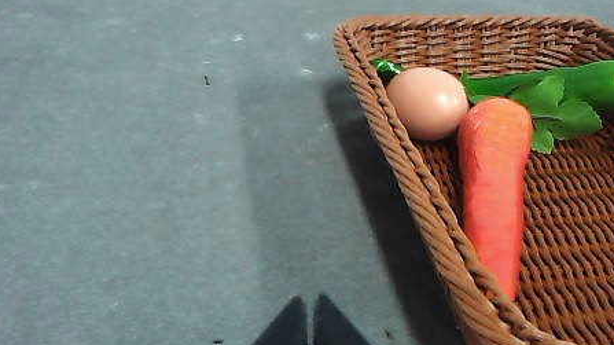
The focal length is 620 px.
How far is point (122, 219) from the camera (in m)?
0.324
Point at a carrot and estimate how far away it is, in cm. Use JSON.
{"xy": [495, 135], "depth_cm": 32.2}
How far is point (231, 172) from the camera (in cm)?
36.5
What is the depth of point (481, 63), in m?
0.437
